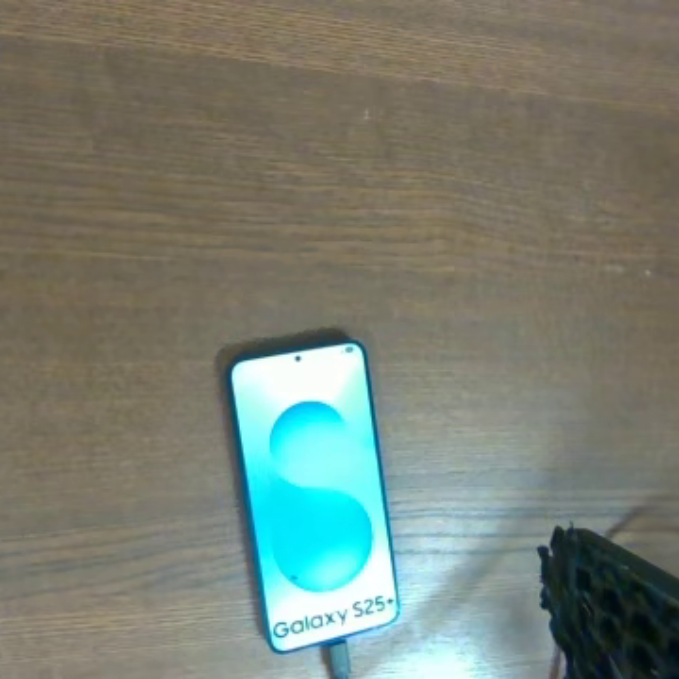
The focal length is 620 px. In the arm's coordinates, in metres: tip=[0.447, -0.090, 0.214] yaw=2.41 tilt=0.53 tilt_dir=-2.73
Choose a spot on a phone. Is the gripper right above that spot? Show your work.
Phone: pixel (300, 389)
Where the gripper would land: (165, 416)
Error right in the image ≈ 0.068 m
Error up in the image ≈ 0.014 m
Image right, in the arm's axes = (cos(yaw), sin(yaw)) = (cos(2.41), sin(2.41)) = (-0.744, 0.668)
Image up, in the arm's axes = (-sin(yaw), cos(yaw)) = (-0.668, -0.744)
Move = error right · image right + error up · image up = 0.068 · (-0.744, 0.668) + 0.014 · (-0.668, -0.744) = (-0.060, 0.035) m
Goal = tip + move = (0.447, -0.090) + (-0.060, 0.035) = (0.387, -0.055) m
Distance to move = √((-0.060)² + 0.035²) = 0.069 m
Lined up (within 0.02 m)? 0.069 ≥ 0.02, so no
